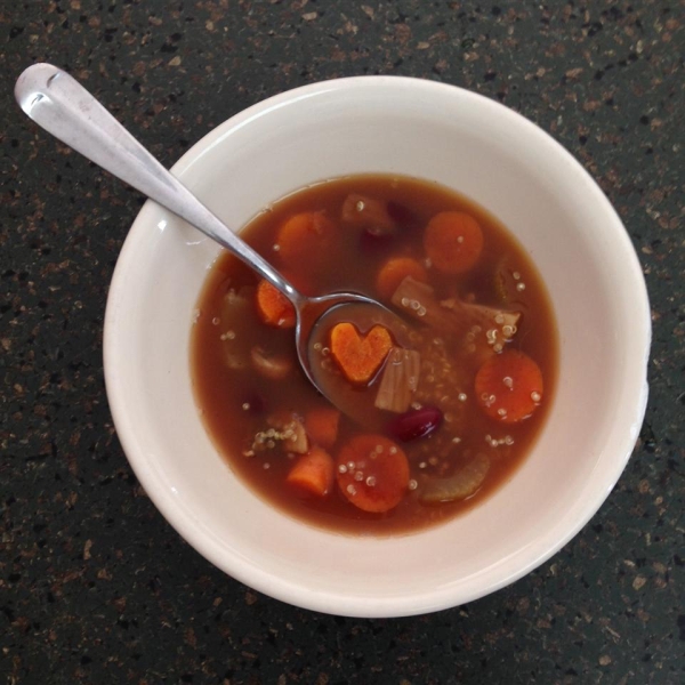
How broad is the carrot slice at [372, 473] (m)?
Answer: 0.024 m.
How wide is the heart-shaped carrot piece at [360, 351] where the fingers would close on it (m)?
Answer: 0.018 m.
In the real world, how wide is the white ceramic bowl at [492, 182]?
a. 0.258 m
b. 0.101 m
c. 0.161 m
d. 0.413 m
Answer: c
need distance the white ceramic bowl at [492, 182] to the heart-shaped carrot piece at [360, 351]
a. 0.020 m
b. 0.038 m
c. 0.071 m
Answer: c
